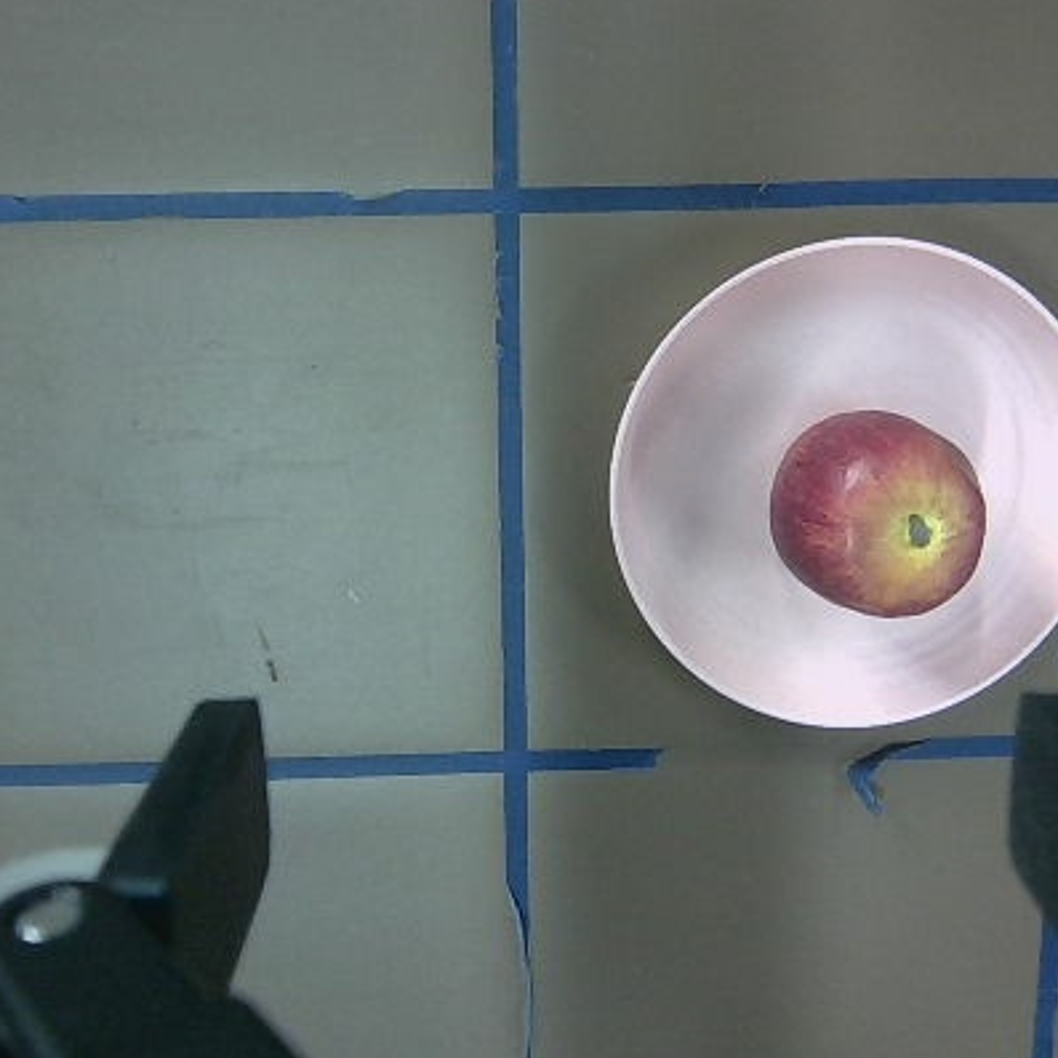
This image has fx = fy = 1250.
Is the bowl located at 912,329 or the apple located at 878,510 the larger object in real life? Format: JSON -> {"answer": "bowl"}
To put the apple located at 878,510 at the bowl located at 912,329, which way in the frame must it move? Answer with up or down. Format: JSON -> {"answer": "up"}
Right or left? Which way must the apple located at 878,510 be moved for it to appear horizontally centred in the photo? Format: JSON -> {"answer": "left"}
